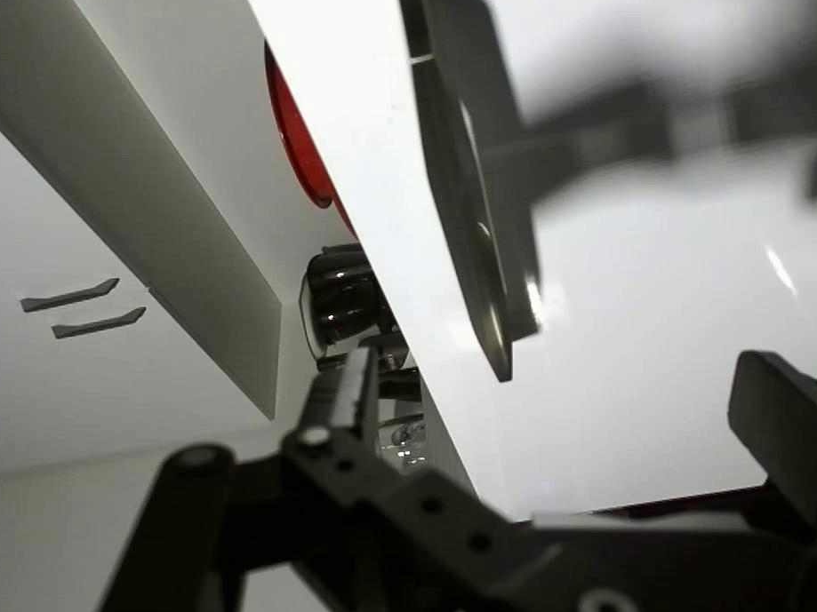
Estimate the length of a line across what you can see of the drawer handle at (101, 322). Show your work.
Physical size ≈ 15.6 cm
Edge pixels: (53, 333), (142, 314)
Size in pixels = √((142 − 53)² + (333 − 314)²) = 91 px
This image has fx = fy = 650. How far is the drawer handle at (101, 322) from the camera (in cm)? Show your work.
Distance = focal length × physical size / size in pixels = 650 × 15.6 / 91 = 111.4 cm
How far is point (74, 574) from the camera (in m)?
1.377
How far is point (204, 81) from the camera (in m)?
1.058
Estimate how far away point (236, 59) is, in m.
1.033
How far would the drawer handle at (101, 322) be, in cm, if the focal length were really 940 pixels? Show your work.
Distance = focal length × physical size / size in pixels = 940 × 15.6 / 91 = 161.1 cm
